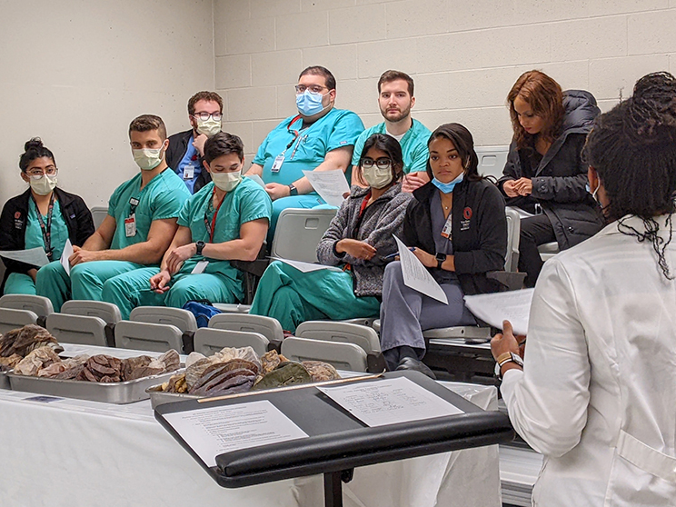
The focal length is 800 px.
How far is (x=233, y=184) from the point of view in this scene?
4039 millimetres

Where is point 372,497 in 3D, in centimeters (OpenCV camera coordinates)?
(6, 43, 142)

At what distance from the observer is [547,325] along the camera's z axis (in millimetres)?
1254

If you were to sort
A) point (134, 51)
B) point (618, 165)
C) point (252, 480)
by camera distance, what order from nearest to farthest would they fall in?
point (252, 480) → point (618, 165) → point (134, 51)

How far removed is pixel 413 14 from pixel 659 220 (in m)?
4.44

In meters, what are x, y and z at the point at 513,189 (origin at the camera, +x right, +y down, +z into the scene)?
(0.79, -0.29, 3.63)

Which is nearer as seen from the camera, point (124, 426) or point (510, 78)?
point (124, 426)

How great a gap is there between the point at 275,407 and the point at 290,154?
12.1ft

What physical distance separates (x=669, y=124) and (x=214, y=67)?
5.44 metres

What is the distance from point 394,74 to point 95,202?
228cm

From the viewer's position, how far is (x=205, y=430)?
118 centimetres

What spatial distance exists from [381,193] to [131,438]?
2335 mm

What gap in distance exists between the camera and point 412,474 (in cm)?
141

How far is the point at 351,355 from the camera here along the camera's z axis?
8.72 ft

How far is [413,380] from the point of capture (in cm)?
150

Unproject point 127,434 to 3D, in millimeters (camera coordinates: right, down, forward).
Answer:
(-382, 329, 1427)

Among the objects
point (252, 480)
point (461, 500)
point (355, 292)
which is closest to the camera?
point (252, 480)

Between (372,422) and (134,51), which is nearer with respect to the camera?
(372,422)

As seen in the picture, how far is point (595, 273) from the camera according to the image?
1.25m

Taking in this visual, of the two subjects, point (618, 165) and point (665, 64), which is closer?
point (618, 165)

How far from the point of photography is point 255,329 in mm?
3086

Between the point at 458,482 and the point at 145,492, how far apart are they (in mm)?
590

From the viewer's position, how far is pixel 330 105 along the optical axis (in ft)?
16.0
